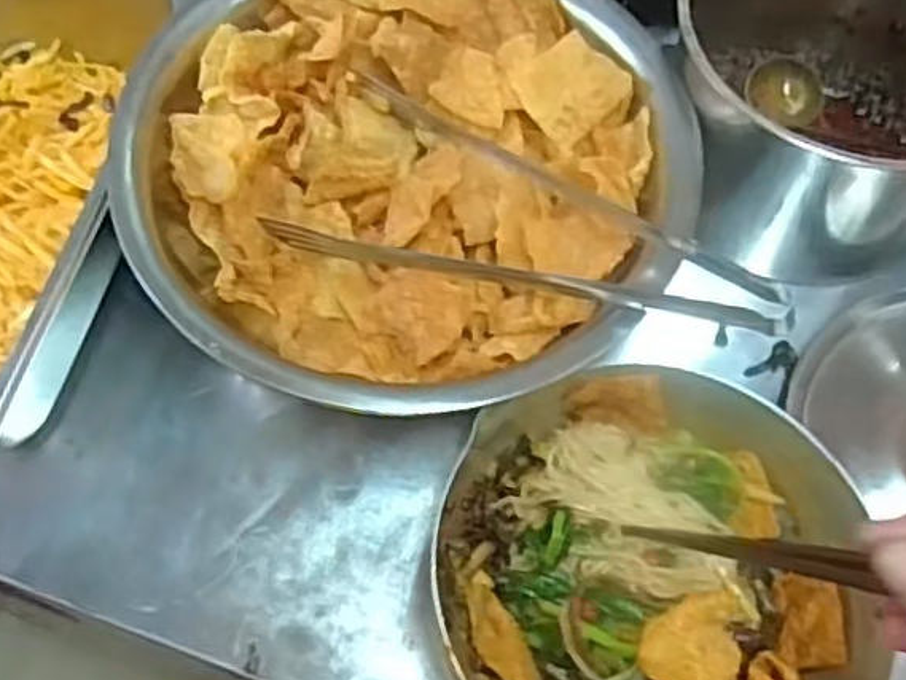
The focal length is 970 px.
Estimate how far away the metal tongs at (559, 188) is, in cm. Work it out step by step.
Edges: (362, 83), (786, 307)
Actual size ≈ 26.1 cm
Size in the image = √((786 - 362)² + (307 - 83)²) = 480 px
Distance = focal length × actual size / size in the image = 970 × 26.1 / 480 = 52.7 cm
